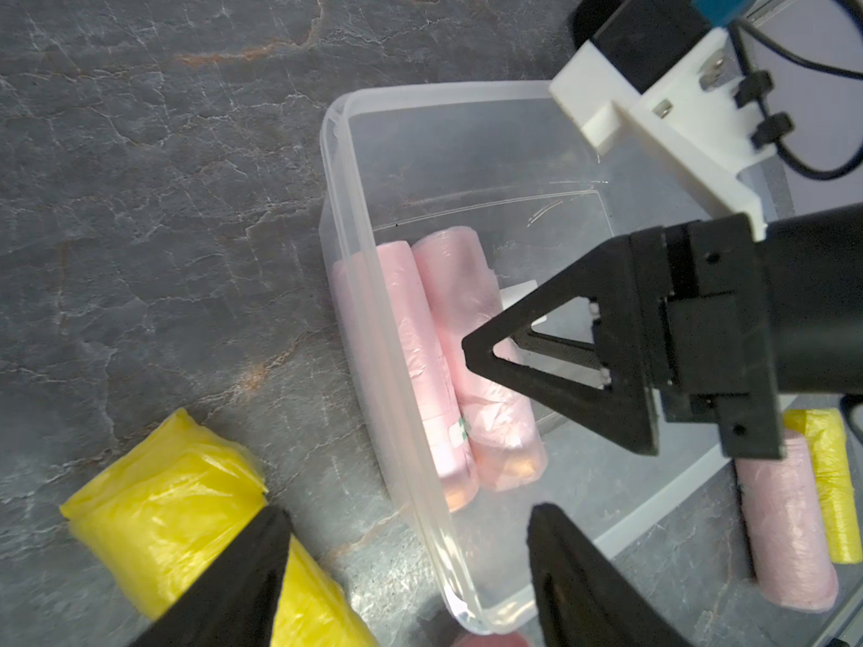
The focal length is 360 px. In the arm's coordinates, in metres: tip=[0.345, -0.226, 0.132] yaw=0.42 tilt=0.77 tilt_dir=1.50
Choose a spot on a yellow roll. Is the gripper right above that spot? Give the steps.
Yellow roll: at (172, 516)
Where the gripper would land: (314, 457)
Error right in the picture ≈ -0.060 m
Error up in the picture ≈ -0.009 m
Picture right, in the arm's axes = (cos(yaw), sin(yaw)) = (cos(0.42), sin(0.42)) = (0.913, 0.408)
Picture up, in the arm's axes = (-sin(yaw), cos(yaw)) = (-0.408, 0.913)
Move = error right × picture right + error up × picture up = -0.060 × (0.913, 0.408) + (-0.009) × (-0.408, 0.913) = (-0.051, -0.033) m
New position = tip + move = (0.345, -0.226) + (-0.051, -0.033) = (0.294, -0.259) m
Distance to move = √((-0.051)² + (-0.033)²) = 0.061 m
Lined up (within 0.02 m)? 0.061 ≥ 0.02, so no
